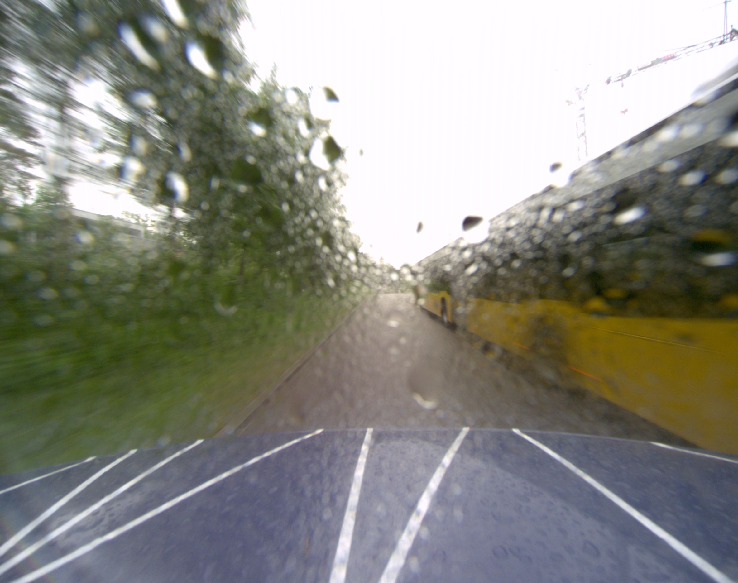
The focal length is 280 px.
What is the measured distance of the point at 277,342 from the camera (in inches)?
311

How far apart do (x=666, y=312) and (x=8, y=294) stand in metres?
10.2

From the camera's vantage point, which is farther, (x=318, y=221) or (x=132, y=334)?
(x=318, y=221)

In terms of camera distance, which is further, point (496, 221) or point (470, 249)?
point (470, 249)

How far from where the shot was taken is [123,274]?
8.29 m

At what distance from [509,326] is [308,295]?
1734 cm

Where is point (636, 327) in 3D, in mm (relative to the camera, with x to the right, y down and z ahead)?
(2321, 315, 2456)

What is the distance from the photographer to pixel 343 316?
44.0 ft

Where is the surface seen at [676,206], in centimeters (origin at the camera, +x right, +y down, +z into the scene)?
(410, -113, 374)

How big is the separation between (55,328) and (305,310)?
29.5 ft

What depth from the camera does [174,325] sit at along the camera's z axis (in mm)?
7238

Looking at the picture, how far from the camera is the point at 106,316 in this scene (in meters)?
6.18

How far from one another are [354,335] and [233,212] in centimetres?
527

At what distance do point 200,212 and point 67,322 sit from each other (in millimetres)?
3105

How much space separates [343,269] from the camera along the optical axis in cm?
2426

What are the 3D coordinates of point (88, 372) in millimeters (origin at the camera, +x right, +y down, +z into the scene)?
(-3871, 1112, 3965)

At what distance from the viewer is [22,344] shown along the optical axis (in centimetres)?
446

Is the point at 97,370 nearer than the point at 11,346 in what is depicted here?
Yes

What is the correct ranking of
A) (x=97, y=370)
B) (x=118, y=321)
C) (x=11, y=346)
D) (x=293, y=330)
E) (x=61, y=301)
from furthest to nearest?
(x=293, y=330), (x=118, y=321), (x=61, y=301), (x=11, y=346), (x=97, y=370)

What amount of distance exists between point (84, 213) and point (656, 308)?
198 ft

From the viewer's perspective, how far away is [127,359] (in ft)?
14.4

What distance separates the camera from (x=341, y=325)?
1107cm

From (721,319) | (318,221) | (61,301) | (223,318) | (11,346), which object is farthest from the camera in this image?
(318,221)
